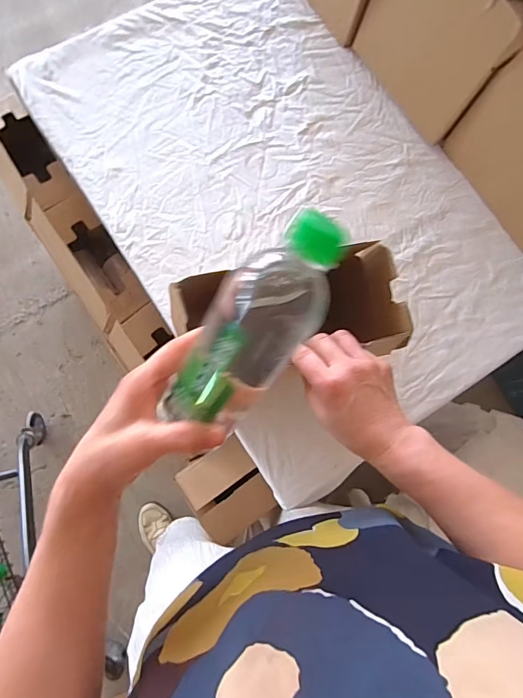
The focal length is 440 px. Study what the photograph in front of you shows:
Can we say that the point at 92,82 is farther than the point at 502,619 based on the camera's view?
Yes

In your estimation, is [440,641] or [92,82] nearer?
[440,641]

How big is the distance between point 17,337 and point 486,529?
136.3 centimetres

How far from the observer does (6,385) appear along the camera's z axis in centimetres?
131.2

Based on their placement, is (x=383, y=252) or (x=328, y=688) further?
(x=383, y=252)

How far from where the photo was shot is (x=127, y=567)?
121.5cm

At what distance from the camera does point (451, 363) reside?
2.343ft

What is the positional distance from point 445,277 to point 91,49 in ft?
2.29

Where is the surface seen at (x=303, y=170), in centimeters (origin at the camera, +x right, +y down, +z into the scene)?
(6.5, -29.2, 76.4)

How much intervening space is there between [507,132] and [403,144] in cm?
15.7

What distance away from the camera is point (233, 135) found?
76.0cm

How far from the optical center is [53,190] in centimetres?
76.9

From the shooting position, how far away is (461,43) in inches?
26.34

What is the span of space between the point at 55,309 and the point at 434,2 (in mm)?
1165

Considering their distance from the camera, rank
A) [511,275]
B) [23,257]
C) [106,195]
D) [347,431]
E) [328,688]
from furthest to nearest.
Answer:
[23,257] > [511,275] > [106,195] > [347,431] > [328,688]

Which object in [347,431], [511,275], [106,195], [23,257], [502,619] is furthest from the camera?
[23,257]

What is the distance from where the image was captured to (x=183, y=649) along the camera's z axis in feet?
1.00

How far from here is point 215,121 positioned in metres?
0.76

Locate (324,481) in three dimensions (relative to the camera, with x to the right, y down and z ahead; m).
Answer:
(0.090, 0.199, 0.650)

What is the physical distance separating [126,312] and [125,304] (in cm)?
2.5

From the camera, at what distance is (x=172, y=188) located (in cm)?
72.1

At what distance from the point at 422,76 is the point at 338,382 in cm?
60.9

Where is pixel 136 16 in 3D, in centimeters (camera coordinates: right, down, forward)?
(-21.7, -56.1, 78.0)
